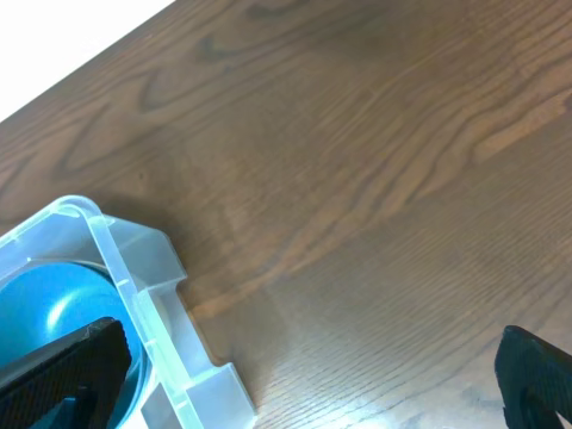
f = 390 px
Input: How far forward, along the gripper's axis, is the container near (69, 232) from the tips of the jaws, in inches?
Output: 9.3
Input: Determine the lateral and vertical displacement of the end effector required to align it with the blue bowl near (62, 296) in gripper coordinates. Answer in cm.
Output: left: 25.0; down: 16.8
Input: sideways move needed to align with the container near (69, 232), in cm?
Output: left: 21.7
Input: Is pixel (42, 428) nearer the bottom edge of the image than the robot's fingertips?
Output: yes
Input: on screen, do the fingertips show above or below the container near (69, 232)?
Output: below
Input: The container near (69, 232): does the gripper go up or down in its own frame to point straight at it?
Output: down
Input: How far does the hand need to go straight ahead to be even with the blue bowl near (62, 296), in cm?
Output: 24.7
